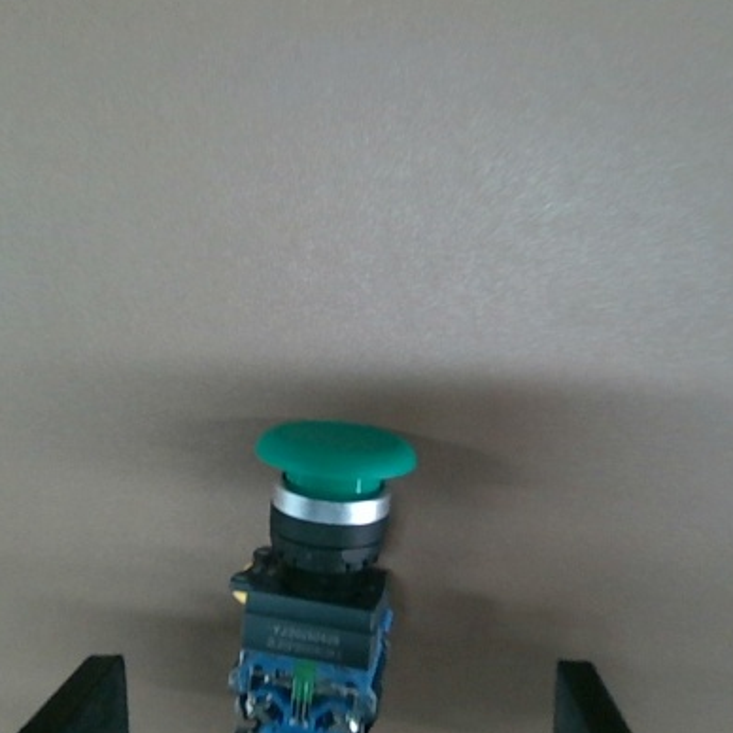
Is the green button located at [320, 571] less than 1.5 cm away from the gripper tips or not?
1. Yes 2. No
2
